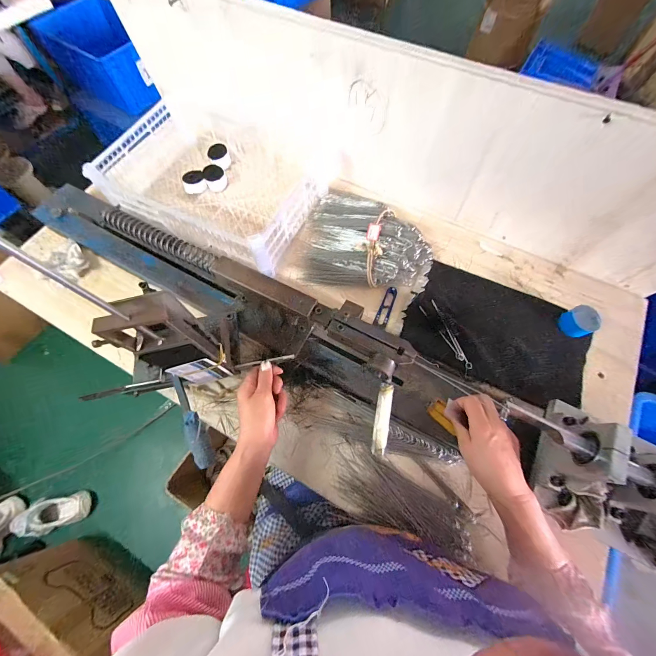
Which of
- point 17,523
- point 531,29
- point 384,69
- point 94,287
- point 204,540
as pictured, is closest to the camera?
point 204,540

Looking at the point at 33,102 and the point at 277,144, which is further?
the point at 33,102

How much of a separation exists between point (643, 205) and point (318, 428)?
637 millimetres

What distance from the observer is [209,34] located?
53.3 centimetres

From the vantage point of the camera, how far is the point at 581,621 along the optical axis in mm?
294

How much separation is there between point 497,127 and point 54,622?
1.408 metres

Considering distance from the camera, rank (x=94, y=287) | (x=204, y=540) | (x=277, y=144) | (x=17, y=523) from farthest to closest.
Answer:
(x=17, y=523) > (x=277, y=144) > (x=94, y=287) > (x=204, y=540)

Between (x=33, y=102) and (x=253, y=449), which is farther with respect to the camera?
(x=33, y=102)

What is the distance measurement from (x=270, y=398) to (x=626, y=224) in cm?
65.9

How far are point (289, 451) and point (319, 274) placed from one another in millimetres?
334

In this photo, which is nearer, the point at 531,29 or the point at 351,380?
the point at 351,380

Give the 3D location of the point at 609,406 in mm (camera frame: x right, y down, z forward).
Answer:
(469, 130, 477)

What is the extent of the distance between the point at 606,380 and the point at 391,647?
553 millimetres

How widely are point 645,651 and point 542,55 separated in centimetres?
159.6

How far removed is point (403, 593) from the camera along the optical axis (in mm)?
216

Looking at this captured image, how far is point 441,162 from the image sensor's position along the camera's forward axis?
21.55 inches

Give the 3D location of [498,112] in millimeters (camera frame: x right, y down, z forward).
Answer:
(253, -319, 424)

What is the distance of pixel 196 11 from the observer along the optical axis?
510mm

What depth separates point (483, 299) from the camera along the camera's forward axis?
0.563 m

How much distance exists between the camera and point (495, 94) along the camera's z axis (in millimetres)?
403

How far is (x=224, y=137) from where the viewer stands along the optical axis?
675 mm

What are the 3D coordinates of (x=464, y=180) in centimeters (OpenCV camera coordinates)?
(26.2, -28.3, 54.8)

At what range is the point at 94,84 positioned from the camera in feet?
4.389
